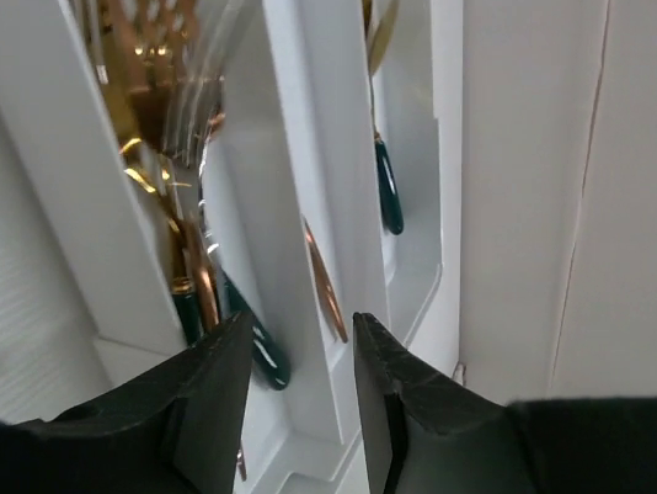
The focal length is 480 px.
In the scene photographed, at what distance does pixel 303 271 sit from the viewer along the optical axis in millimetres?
208

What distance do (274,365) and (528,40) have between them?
480 millimetres

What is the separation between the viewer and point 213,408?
95mm

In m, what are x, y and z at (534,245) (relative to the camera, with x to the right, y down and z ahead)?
(0.268, -0.001, 0.630)

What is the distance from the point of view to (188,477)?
77mm

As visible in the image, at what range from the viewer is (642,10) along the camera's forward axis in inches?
18.83

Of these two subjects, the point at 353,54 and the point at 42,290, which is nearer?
the point at 42,290

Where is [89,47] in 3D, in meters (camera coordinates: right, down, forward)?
(-0.063, -0.053, 0.127)

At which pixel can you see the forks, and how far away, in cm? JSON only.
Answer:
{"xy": [155, 78], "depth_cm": 14.0}

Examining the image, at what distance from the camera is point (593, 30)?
502 millimetres

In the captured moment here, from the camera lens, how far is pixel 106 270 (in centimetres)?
13.1

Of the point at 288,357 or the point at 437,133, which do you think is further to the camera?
the point at 437,133

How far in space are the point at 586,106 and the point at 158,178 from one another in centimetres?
52.3

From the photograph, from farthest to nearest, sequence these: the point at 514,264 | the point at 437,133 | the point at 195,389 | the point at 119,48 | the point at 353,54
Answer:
the point at 514,264 → the point at 437,133 → the point at 353,54 → the point at 119,48 → the point at 195,389

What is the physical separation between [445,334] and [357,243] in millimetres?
397

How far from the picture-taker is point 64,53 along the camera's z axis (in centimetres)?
10.2

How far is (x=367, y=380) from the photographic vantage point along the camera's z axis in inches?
4.14

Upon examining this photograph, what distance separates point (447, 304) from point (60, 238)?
21.67 inches
